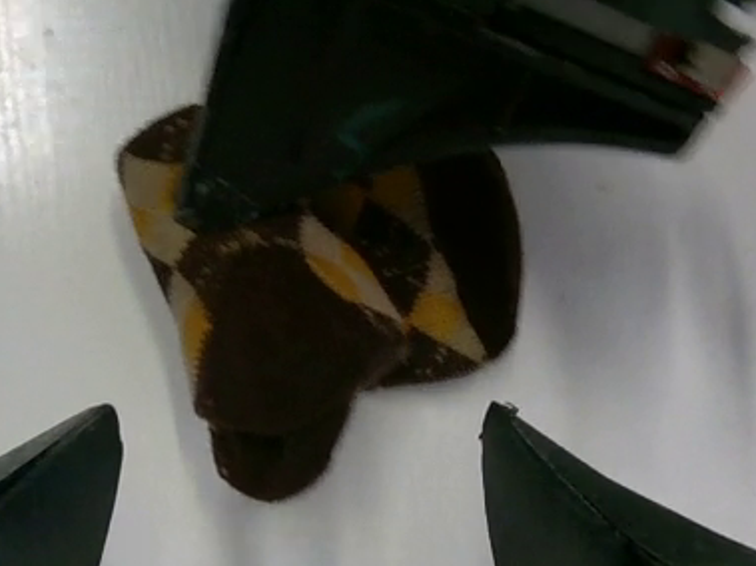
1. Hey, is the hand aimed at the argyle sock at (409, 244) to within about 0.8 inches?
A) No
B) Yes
A
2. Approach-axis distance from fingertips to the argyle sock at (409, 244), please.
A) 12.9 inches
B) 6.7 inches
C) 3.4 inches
C
